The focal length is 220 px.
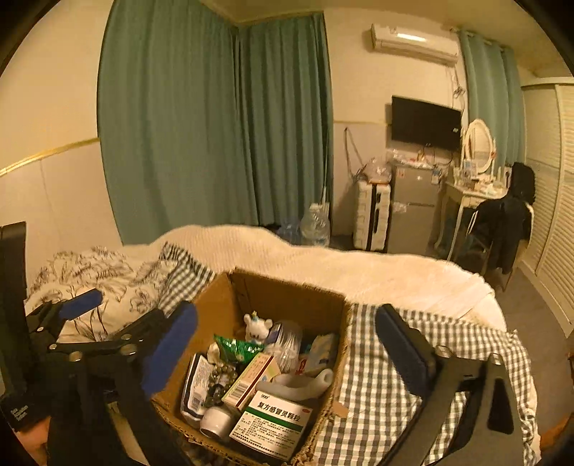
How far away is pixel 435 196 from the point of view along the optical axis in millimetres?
1521

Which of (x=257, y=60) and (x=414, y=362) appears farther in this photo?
(x=257, y=60)

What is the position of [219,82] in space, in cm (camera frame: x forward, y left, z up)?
(155.7, 60.9, 142.6)

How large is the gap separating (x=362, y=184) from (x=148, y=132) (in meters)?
1.52

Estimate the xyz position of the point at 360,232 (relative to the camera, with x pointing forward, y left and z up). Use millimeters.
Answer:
(1787, -616, 67)

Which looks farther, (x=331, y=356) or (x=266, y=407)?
(x=331, y=356)

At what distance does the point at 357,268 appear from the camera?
0.59 m

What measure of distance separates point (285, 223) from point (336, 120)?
121.1 cm

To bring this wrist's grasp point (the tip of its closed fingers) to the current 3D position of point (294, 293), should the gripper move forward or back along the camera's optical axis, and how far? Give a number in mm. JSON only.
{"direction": "forward", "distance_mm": 222}

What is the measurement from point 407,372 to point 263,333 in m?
0.33

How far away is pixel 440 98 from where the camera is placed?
1.38 metres

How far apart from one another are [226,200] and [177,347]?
207.1cm

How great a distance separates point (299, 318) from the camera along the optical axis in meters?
0.37

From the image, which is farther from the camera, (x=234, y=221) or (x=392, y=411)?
(x=234, y=221)

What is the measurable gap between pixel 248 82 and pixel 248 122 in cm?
45.7

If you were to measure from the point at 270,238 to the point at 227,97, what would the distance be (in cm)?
177.7

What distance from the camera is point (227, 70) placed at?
162.4 centimetres

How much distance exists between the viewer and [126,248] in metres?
0.83

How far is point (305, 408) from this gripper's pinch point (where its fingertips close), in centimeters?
17.8

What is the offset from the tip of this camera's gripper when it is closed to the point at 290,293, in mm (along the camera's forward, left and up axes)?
(225, -5, -49)

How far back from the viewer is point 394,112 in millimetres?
1554

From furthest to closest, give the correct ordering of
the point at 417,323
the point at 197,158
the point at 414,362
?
1. the point at 197,158
2. the point at 417,323
3. the point at 414,362

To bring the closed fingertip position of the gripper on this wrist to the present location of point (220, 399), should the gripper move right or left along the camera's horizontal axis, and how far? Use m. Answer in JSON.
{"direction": "left", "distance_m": 0.095}

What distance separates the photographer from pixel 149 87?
2.824ft

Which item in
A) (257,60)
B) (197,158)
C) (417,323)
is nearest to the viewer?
(417,323)

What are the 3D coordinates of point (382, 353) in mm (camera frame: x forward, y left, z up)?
(344, -178, -210)

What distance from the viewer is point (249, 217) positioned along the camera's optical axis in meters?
2.41
